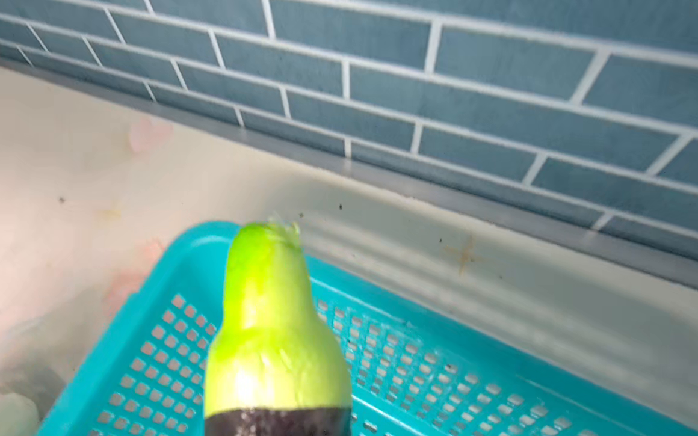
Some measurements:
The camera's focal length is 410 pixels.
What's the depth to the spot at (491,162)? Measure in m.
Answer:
~0.358 meters
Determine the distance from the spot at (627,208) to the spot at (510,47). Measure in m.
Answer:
~0.151 meters
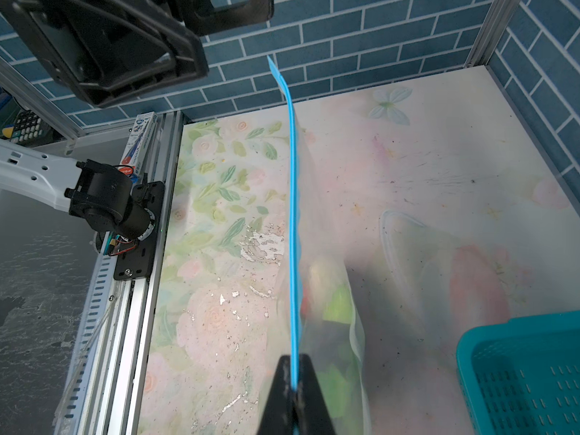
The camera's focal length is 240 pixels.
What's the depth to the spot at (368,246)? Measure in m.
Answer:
~0.413 meters
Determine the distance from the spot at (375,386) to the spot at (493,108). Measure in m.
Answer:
~0.538 meters
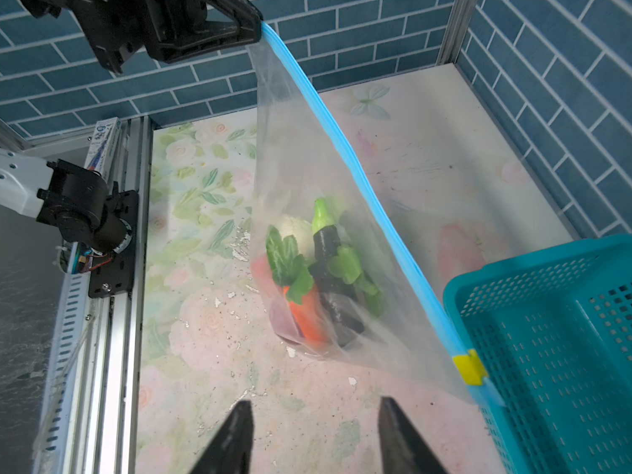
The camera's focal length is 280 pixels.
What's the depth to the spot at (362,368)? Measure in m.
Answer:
~0.393 meters
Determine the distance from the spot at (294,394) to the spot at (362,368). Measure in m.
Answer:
~0.101 meters
